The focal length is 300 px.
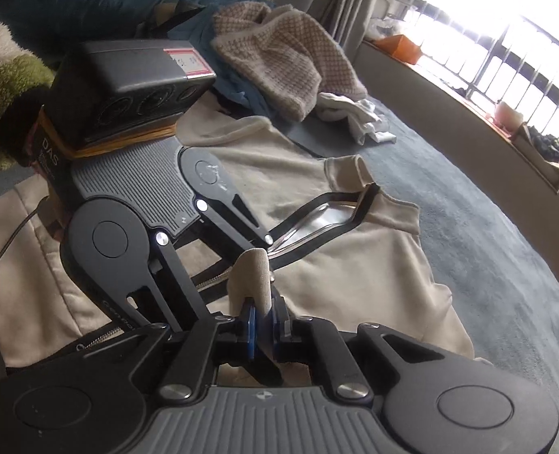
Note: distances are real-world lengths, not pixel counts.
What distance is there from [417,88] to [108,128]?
1.742m

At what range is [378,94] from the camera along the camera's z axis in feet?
5.281

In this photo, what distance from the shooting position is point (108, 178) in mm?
126

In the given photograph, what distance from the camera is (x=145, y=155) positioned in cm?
15.0

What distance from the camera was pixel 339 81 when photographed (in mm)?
698

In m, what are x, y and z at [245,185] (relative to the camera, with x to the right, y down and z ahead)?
(-0.044, -0.055, 0.397)

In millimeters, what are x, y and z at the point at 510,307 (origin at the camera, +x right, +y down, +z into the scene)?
(439, 147, 434)

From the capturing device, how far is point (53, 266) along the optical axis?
229 millimetres

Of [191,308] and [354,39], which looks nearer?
[191,308]

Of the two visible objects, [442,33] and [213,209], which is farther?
[442,33]

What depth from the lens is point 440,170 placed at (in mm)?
743

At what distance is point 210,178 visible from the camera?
0.637 feet

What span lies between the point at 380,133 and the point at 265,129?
390 millimetres

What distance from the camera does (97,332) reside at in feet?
0.694

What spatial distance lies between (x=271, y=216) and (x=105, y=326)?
0.231 metres

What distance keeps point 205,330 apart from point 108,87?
8.8 centimetres

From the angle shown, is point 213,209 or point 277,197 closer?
point 213,209

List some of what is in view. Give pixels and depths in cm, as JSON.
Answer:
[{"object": "blue blanket", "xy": [490, 238], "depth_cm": 58.6}, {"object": "beige zip-up garment", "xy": [348, 270], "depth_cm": 35.4}, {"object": "knitted sweater", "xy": [288, 60], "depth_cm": 59.0}]
